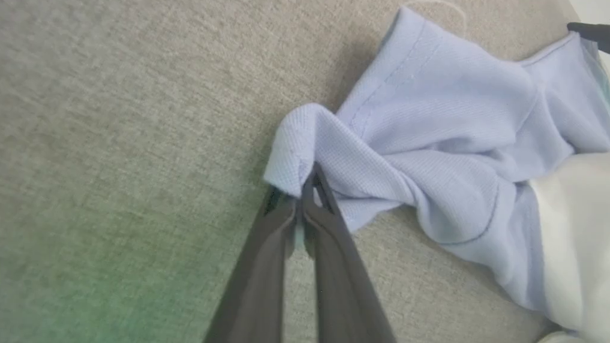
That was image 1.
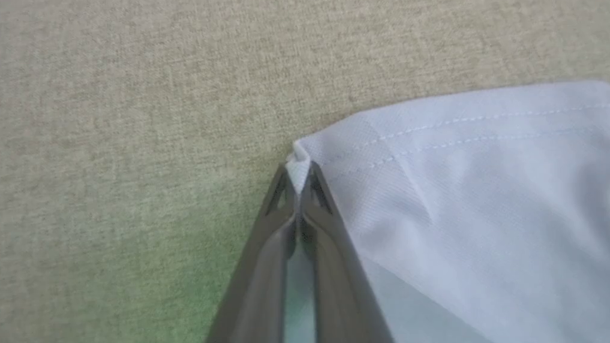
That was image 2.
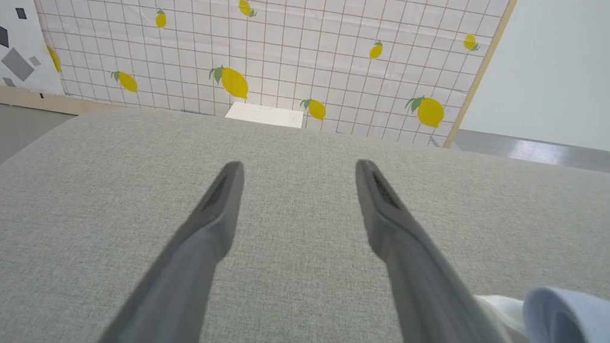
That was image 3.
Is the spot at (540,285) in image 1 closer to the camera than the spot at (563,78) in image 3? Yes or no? Yes
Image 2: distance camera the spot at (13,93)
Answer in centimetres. 9.4
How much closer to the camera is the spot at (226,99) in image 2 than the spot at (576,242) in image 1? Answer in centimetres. 6.4
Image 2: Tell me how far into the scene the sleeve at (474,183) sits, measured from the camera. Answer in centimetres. 10.8
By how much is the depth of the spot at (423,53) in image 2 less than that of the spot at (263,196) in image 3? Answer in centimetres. 16.9
